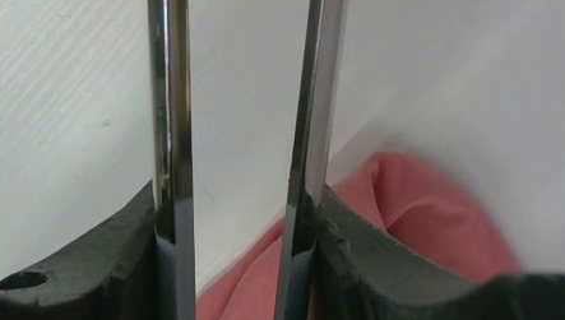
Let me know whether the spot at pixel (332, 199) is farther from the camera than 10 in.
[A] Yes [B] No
[B]
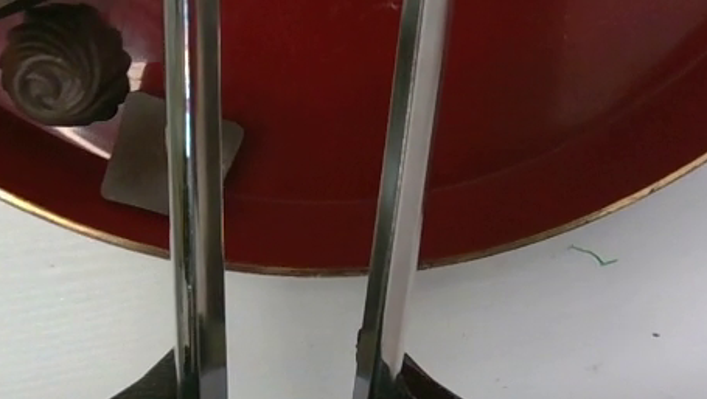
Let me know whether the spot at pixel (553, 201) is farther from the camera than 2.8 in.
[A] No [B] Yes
[B]
